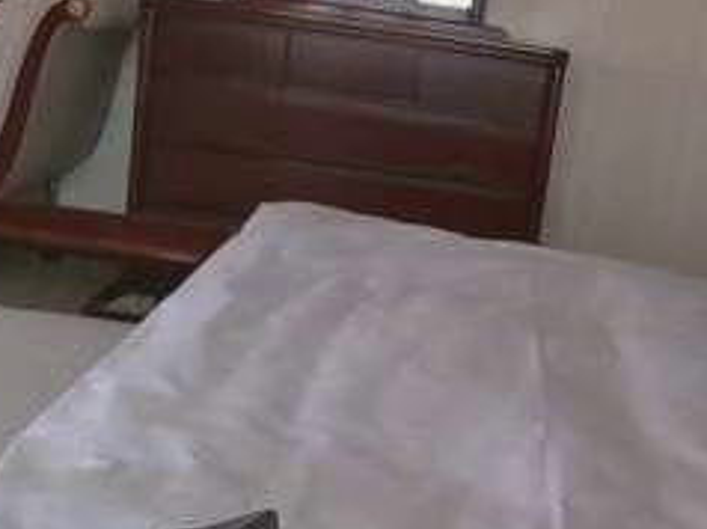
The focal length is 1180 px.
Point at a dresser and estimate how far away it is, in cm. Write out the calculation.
Position in the image: (369, 114)
Endpoints: (139, 100), (553, 129)
Apparent size = √((553 - 139)² + (129 - 100)²) = 415 px
Real size ≈ 115.1 cm
Distance = focal length · real size / apparent size = 1180 · 115.1 / 415 = 327.3 cm
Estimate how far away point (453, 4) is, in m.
3.614
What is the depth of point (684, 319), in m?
1.481
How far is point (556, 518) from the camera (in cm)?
84.6
